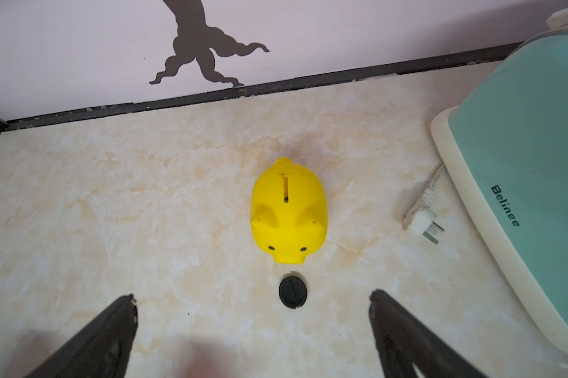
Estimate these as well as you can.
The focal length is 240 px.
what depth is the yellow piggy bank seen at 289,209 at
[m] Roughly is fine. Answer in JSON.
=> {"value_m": 0.27}
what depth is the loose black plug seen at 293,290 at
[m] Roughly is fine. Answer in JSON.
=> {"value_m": 0.32}
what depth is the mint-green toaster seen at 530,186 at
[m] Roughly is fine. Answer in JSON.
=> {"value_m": 0.23}
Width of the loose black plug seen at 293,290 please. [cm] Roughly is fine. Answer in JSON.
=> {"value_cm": 4}
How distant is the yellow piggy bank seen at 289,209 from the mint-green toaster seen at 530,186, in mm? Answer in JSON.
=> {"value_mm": 233}
